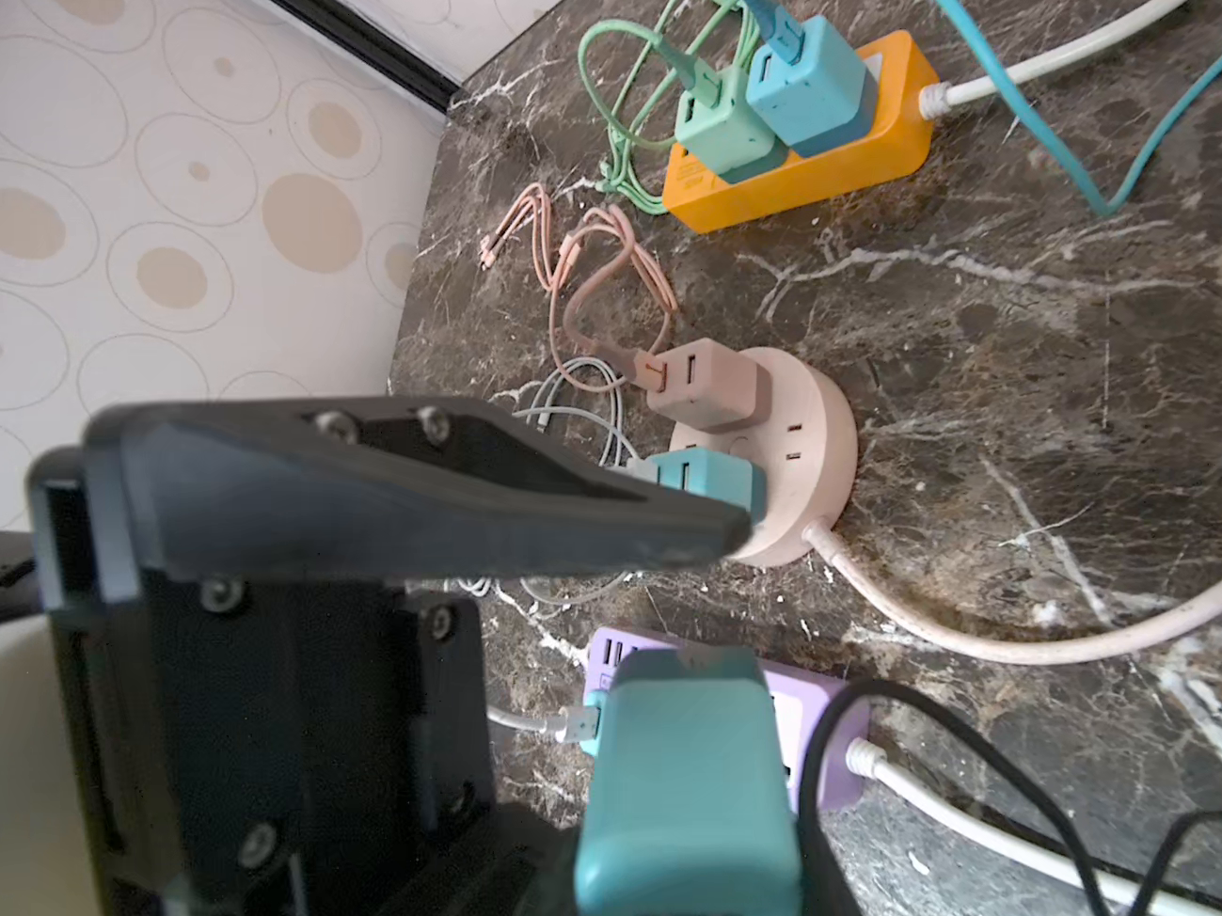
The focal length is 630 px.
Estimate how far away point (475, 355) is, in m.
0.606
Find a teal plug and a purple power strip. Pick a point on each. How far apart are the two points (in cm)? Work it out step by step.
Teal plug: pixel (714, 474), depth ≈ 26.9 cm
Purple power strip: pixel (801, 694), depth ≈ 26.3 cm
Difference across the image ≈ 9.3 cm
Depth difference = 26.9 - 26.3 = 0.6 cm
Total distance = sqrt(difference across the image^2 + depth difference^2) = sqrt(9.3^2 + 0.6^2) = 9.3 cm
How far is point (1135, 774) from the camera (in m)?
0.206
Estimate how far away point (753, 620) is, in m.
0.322
